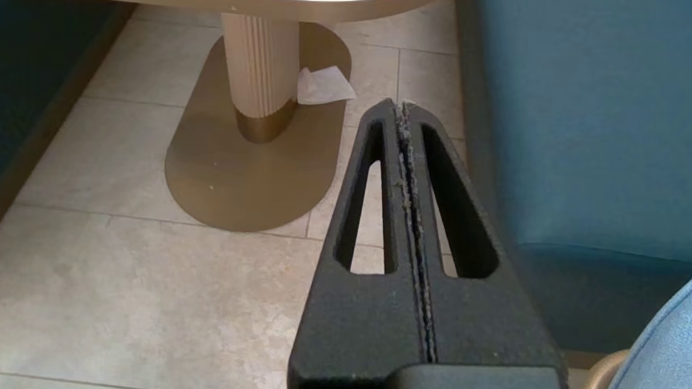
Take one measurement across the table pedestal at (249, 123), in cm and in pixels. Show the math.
Actual size ≈ 38.3 cm
Edges: (183, 112), (339, 138)
Apparent size = √((339 - 183)² + (138 - 112)²) = 158 px
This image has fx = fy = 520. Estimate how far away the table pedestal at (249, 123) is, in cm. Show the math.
Depth = focal length · actual size / apparent size = 520 · 38.3 / 158 = 126.1 cm
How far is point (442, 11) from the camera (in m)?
1.55
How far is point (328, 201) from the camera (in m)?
1.11
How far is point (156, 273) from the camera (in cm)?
97.8
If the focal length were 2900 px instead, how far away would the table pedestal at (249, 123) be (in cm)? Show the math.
Depth = focal length · actual size / apparent size = 2900 · 38.3 / 158 = 703.0 cm
